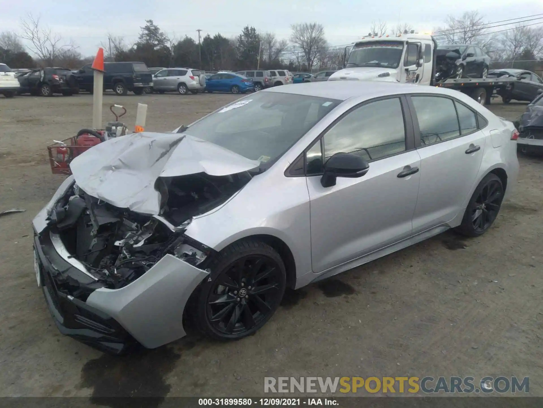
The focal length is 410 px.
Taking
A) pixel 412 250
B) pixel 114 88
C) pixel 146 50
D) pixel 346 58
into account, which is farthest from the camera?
pixel 146 50

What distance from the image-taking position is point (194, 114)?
15109 mm

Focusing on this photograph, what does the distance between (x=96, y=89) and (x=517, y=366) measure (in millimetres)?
5392

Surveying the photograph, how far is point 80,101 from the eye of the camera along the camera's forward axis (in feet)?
64.0

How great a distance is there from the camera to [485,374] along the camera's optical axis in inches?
102

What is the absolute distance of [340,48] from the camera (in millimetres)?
17609

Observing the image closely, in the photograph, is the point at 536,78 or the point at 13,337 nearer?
the point at 13,337

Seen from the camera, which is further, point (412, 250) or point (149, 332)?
point (412, 250)

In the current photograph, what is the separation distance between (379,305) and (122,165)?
88.9 inches

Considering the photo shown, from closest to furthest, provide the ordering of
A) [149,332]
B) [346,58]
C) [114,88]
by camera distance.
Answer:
[149,332], [346,58], [114,88]

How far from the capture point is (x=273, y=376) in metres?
2.55

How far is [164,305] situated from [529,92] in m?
20.0

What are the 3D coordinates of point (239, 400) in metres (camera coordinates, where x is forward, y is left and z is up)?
(2.38, 0.19, -1.15)

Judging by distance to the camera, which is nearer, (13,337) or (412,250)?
(13,337)

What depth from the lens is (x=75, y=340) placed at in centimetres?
284

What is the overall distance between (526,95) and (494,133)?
16633mm

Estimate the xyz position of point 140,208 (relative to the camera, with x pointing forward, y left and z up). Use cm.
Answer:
(253, 82, -3)

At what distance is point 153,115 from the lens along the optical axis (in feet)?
48.4

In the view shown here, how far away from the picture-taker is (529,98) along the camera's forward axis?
699 inches

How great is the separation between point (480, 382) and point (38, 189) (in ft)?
19.8

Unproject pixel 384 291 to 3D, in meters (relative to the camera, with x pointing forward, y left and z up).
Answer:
(3.47, -0.96, -0.75)

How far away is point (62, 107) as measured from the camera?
1669 cm

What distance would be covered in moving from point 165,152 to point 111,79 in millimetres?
23304
